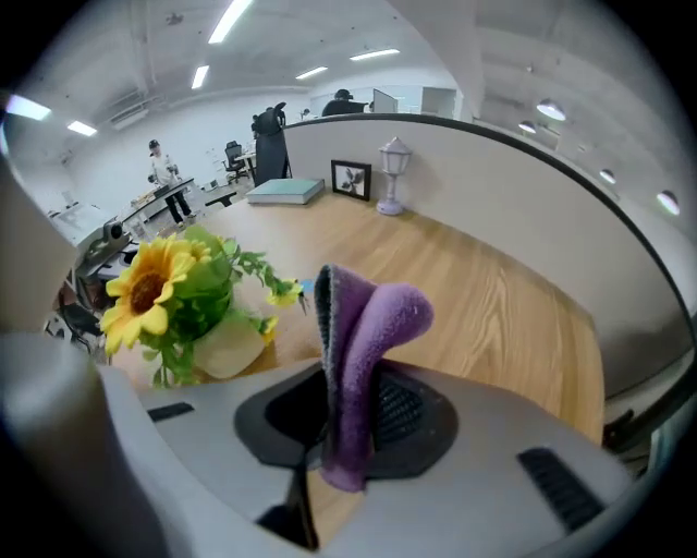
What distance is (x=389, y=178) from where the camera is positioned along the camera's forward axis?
0.385 metres

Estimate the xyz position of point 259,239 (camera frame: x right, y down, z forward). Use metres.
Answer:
(-0.209, -0.085, 0.354)

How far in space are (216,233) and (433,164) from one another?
606 mm

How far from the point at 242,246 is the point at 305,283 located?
207 millimetres

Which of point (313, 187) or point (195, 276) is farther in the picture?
point (313, 187)

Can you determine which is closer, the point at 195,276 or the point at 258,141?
the point at 195,276

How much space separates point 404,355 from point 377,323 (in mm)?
136

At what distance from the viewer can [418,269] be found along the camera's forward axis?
0.282m

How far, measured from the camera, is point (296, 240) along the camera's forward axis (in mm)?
346

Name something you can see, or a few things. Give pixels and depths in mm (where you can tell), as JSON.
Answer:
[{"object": "white lantern ornament", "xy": [391, 174], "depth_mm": 363}, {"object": "cream pot", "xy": [228, 348]}]

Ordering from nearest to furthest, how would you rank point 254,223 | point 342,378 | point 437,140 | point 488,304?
point 342,378
point 488,304
point 437,140
point 254,223

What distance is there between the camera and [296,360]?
18.0 centimetres

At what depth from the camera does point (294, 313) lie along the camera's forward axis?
0.737 ft

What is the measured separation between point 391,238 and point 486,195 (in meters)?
0.249

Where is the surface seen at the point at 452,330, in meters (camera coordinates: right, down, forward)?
(0.146, 0.078, 0.202)

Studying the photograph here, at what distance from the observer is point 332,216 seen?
16.48 inches

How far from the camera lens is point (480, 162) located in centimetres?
25.6

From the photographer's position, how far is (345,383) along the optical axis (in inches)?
2.99
